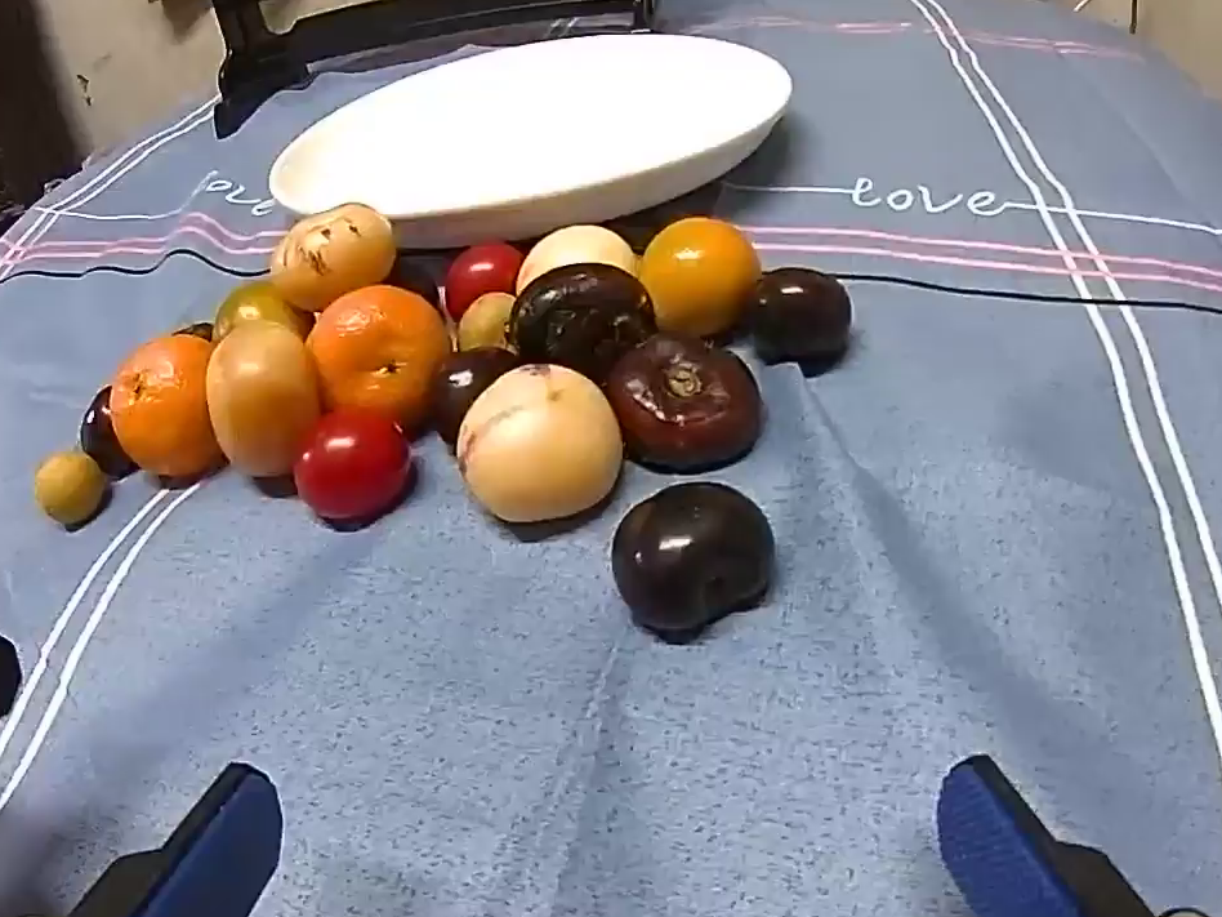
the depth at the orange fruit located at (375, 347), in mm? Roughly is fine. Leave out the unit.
215

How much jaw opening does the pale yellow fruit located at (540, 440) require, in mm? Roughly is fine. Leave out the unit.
40

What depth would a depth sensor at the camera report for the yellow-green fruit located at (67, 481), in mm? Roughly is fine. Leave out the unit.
220

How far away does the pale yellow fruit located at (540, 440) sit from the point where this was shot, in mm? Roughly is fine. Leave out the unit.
185

